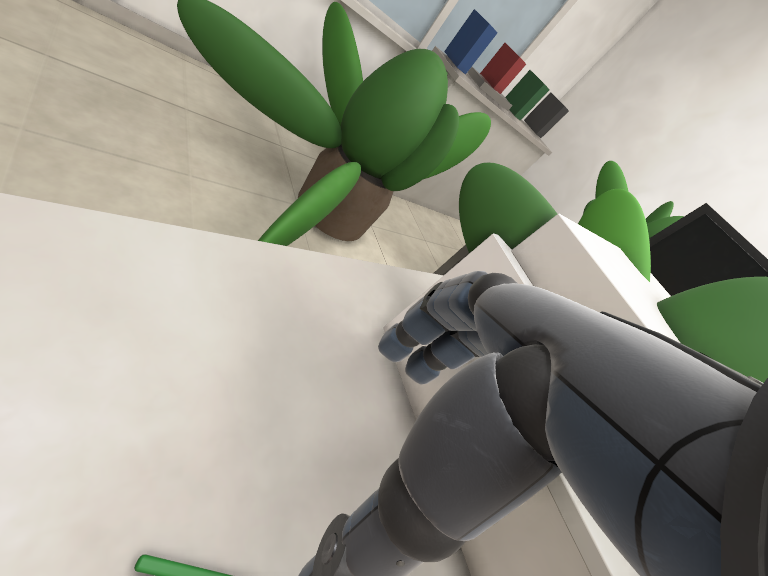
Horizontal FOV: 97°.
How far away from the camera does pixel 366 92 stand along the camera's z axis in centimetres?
168.7

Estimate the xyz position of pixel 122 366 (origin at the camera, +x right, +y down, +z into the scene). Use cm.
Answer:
(-28.7, 8.6, 37.3)

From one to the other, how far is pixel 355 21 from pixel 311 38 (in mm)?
353

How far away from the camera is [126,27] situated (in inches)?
84.82

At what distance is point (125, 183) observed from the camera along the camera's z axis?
150.1 centimetres

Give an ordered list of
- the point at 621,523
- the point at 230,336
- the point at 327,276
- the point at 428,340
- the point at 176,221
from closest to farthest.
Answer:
the point at 621,523, the point at 428,340, the point at 230,336, the point at 327,276, the point at 176,221

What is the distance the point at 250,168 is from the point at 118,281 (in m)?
1.872

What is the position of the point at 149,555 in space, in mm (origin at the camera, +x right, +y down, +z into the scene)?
(-207, 236, 300)

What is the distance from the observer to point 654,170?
3.072 metres

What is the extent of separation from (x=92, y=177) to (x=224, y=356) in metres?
1.510

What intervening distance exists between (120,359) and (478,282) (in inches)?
16.60

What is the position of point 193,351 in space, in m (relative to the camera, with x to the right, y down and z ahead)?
(-0.239, 0.080, 0.427)

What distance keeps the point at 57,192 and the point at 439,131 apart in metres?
1.619

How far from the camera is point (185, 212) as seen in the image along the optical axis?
1602mm

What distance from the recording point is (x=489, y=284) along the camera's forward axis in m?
0.113

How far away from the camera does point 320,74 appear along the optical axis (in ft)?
9.125

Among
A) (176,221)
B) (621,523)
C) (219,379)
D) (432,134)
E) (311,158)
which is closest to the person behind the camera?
(621,523)

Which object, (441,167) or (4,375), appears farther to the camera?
(441,167)

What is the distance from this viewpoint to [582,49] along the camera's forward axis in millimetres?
3352

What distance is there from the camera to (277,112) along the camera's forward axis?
170.0cm

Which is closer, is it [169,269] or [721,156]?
[169,269]

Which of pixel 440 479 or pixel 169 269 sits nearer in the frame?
pixel 440 479

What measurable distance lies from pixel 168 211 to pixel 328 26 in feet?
4.776
